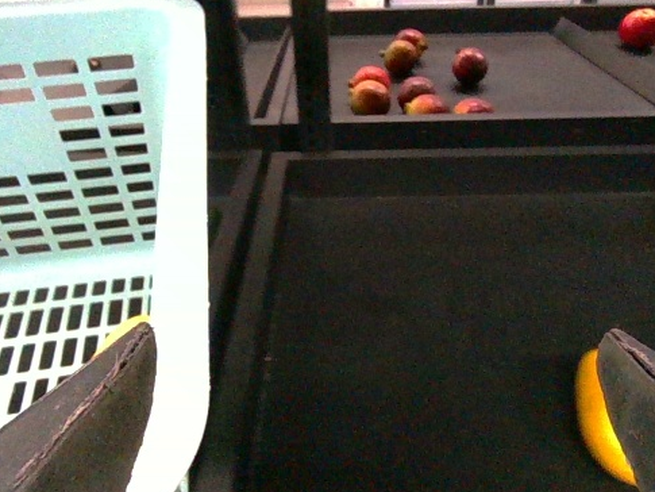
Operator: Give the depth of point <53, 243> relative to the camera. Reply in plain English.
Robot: That's 15.7in.
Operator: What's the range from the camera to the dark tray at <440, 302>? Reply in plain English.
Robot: Around 25.8in.
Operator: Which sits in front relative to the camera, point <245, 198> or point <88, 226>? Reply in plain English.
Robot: Point <88, 226> is closer.
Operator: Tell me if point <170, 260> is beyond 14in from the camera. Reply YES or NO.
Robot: NO
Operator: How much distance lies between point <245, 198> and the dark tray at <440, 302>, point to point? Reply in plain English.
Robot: Best guess: 11.9in.
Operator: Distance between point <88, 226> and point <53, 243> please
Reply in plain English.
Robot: About 1.2in, straight-line.
